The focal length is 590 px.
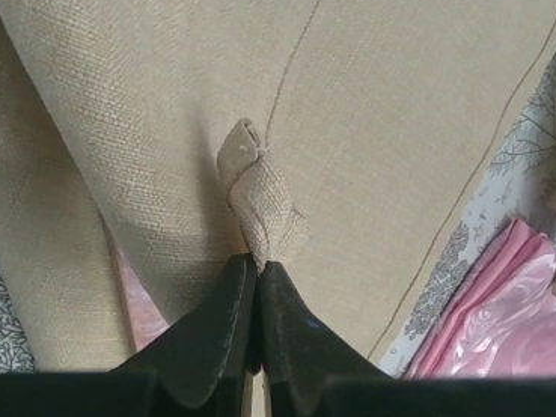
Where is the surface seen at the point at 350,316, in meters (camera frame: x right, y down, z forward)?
(0.035, 0.053, 0.289)

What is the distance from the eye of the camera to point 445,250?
12.92 inches

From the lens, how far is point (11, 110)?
13.6 centimetres

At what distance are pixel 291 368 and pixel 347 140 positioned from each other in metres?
0.163

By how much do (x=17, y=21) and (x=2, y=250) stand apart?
0.064 meters

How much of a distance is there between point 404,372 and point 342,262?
0.125 m

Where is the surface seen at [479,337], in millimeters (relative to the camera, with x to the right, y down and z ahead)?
(133, 85, 394)

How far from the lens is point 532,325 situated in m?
0.453

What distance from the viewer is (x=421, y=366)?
35.4 centimetres

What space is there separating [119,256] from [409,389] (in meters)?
0.151

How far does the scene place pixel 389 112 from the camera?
24.4 centimetres

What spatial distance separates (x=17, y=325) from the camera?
0.171m

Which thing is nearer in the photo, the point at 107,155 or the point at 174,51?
the point at 107,155

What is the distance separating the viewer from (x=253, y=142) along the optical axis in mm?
138

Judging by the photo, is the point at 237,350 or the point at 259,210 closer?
the point at 237,350

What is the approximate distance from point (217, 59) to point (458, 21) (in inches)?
4.90

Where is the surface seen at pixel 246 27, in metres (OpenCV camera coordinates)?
(-0.010, -0.055, 0.178)

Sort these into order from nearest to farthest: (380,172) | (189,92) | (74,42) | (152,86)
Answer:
(74,42) < (152,86) < (189,92) < (380,172)

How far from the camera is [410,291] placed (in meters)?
0.317

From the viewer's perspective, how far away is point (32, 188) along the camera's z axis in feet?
0.483

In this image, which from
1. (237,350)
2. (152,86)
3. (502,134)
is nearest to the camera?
(237,350)

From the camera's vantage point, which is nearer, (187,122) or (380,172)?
(187,122)

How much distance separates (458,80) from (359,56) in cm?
7.0
